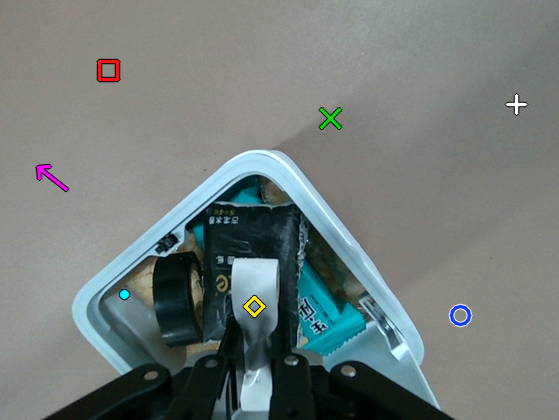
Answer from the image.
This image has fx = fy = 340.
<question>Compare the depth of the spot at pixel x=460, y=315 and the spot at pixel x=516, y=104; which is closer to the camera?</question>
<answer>the spot at pixel x=516, y=104</answer>
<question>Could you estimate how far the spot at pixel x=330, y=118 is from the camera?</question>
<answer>~26.3 centimetres</answer>
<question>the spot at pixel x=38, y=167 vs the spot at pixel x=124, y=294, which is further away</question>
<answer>the spot at pixel x=38, y=167</answer>
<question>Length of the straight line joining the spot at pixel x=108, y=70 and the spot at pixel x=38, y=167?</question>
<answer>~10.4 centimetres</answer>
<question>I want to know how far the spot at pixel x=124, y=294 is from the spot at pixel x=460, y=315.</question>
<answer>~26.9 centimetres</answer>
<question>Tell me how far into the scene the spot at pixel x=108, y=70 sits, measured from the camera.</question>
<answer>~26.4 centimetres</answer>
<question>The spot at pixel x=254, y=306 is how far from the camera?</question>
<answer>~14.4 centimetres</answer>
